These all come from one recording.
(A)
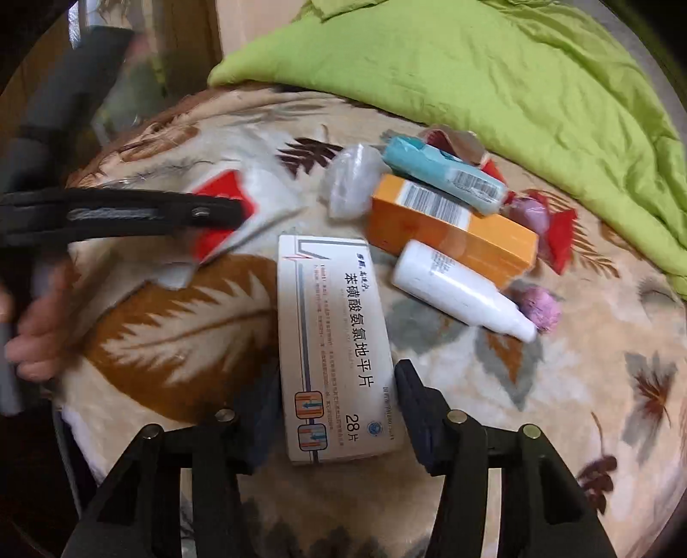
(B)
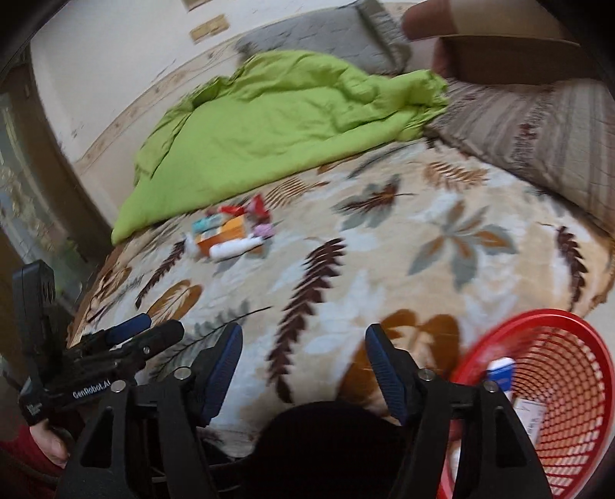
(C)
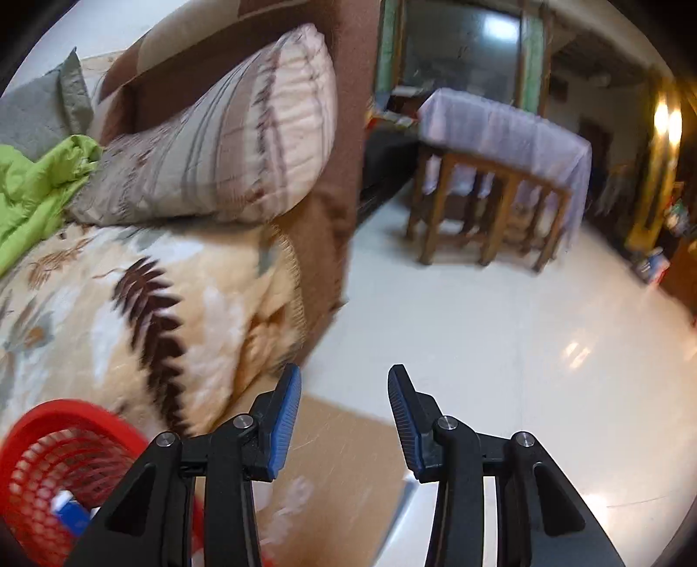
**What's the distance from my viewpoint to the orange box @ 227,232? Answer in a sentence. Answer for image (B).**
It's about 0.412 m away.

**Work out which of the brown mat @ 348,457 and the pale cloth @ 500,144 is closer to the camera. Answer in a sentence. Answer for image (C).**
The brown mat is nearer.

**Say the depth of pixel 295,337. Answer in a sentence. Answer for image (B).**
That's 0.250 m.

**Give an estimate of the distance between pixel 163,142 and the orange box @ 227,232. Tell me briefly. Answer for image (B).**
0.584 m or so.

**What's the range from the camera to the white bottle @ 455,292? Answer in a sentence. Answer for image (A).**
I'd say 0.131 m.

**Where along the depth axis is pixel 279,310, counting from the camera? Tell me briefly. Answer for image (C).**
Approximately 0.287 m.

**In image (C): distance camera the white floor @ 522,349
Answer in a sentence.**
It's 0.719 m away.

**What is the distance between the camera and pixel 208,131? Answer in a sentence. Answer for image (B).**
I'd estimate 0.661 m.

